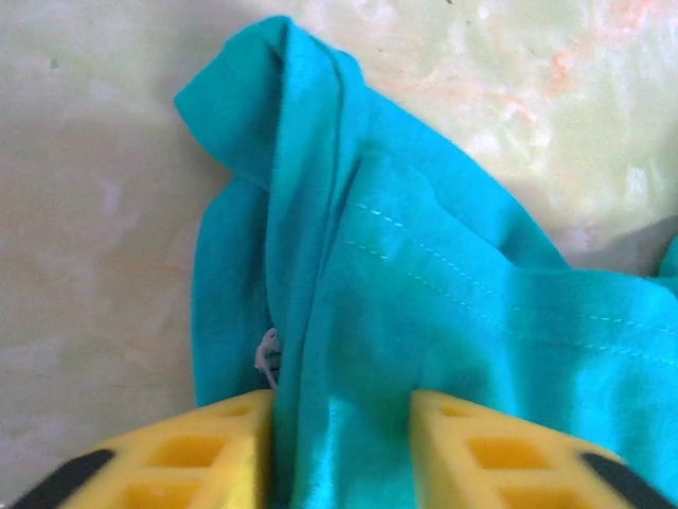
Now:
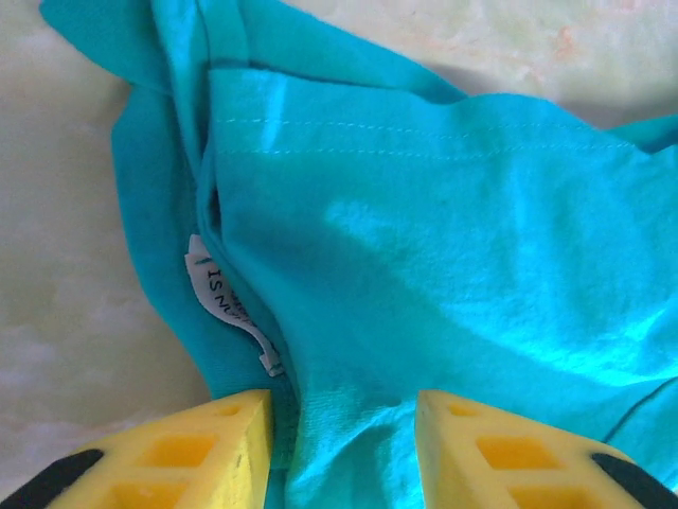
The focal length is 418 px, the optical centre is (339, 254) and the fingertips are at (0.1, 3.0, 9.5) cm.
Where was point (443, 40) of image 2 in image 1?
[416, 81]
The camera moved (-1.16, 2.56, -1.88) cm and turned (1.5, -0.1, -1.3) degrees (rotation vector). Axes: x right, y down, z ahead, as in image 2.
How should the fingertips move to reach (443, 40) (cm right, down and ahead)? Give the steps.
In image 1: (416, 81)
Lens distortion: small
Corrected for the turn = (416, 81) rotated by (-1.5, 0.1, 1.3) degrees = (420, 95)
Parallax in y = 95 - 40 = 55 px
Pixels from centre = 95 - 254 = -159 px
Depth = (focal length * move down - pixels from centre * move ahead) / parallax = (418 * 2.56 - (-159) * (-1.88)) / 55 = (1070.08 - 298.92) / 55 = 771.16 / 55 = 14.0 cm
Right of the camera = (x - centre x) * depth / focal length = (443 - 339) * 14.0 / 418 = 3.5 cm
Down from the camera = (y - centre y) * depth / focal length = (40 - 254) * 14.0 / 418 = -7.2 cm
From the fingertips = (right, down, depth) - fingertips = (3.5, -7.2, 14.0) - (0.1, 3.0, 9.5) = (3.4, -10.2, 4.5) cm
Between the fingers? no
